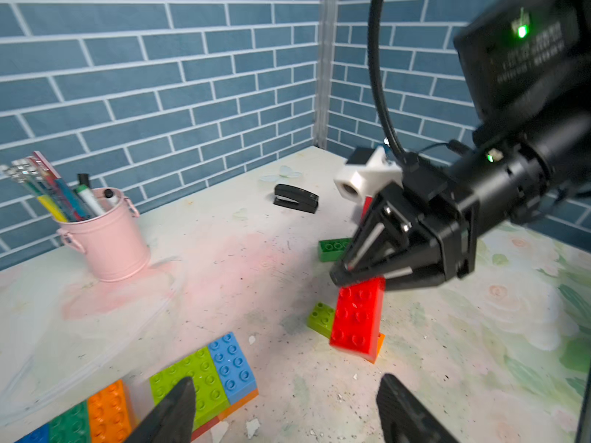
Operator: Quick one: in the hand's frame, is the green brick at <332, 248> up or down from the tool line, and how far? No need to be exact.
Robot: 0.12 meters down
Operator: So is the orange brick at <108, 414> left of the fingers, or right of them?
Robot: left
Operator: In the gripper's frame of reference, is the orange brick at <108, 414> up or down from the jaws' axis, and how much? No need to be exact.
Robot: 0.16 meters down
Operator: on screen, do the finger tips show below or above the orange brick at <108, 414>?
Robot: above
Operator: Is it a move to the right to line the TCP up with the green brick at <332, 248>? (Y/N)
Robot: Y
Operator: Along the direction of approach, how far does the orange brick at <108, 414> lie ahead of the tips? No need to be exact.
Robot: approx. 0.08 meters
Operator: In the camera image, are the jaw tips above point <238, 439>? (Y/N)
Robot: Y
